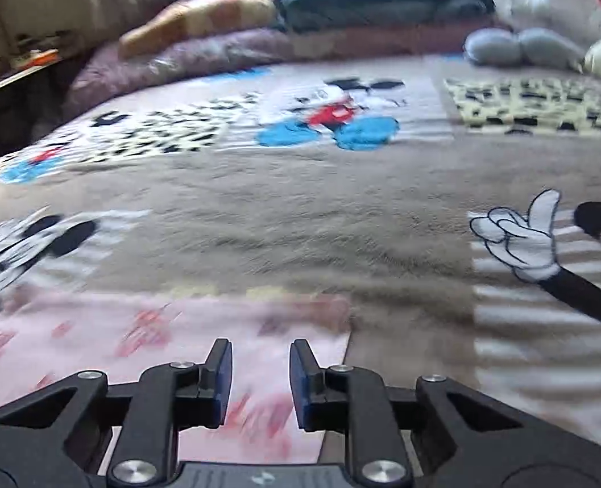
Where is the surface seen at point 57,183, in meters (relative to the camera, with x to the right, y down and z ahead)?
(-0.377, -0.096, 0.577)

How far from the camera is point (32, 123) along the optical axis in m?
1.845

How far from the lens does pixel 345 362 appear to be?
8.56 inches

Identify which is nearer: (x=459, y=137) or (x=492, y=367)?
(x=492, y=367)

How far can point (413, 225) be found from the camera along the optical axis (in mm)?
311

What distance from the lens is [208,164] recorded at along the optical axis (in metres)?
0.487

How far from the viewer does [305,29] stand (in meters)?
0.997

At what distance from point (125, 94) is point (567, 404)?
4.302 feet

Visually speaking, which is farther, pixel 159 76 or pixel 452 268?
pixel 159 76

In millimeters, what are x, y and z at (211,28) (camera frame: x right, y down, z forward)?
(-253, -643, 1121)

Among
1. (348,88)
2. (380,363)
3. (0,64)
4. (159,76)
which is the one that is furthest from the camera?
(0,64)

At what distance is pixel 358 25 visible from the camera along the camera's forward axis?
37.77 inches

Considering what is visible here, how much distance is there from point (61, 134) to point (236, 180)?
735mm

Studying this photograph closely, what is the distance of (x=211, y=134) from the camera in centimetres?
59.2

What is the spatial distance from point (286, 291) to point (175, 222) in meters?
0.156

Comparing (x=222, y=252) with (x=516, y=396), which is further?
(x=222, y=252)

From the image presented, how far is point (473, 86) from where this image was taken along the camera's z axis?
0.612 metres

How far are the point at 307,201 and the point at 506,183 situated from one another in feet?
0.592

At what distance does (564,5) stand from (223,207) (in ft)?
3.103

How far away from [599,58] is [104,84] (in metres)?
1.376

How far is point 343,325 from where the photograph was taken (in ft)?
0.789

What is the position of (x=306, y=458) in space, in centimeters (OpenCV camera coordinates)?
(0.4, 9.6, 17.3)

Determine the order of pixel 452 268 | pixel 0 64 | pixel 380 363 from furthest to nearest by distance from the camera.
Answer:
1. pixel 0 64
2. pixel 452 268
3. pixel 380 363
